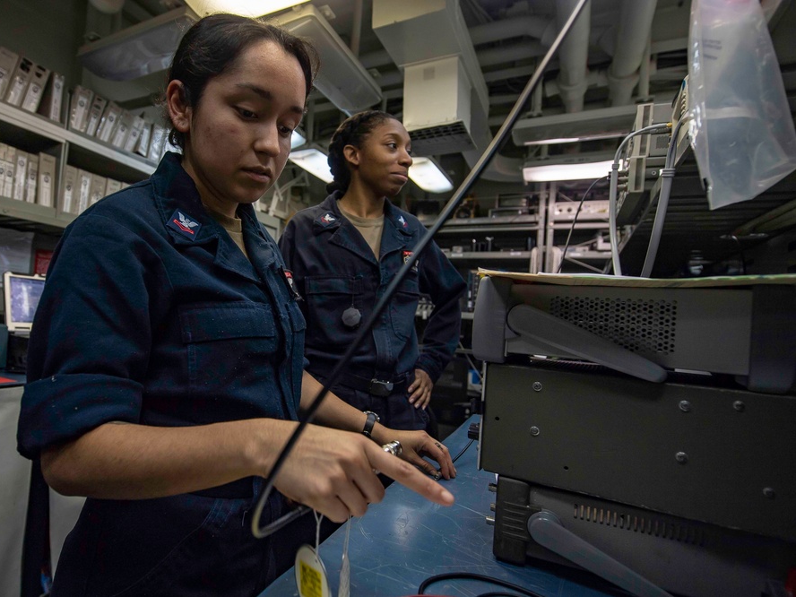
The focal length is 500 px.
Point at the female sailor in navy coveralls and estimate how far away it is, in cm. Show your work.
Pixel: (362, 272)
Endpoints: (349, 118), (394, 428)
Apparent size = √((394 - 349)² + (428 - 118)²) = 313 px
Real size ≈ 77.1 cm
Depth = focal length · real size / apparent size = 500 · 77.1 / 313 = 123.2 cm
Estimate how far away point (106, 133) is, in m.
1.809
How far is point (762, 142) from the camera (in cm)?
55.8
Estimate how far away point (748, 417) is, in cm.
52.4
